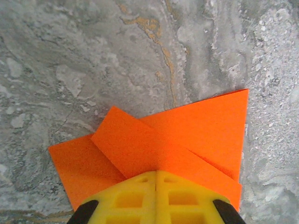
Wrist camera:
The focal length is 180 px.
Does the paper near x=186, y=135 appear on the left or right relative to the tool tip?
Right, that's it.
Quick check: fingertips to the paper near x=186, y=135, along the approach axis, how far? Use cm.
It's 1.0cm.
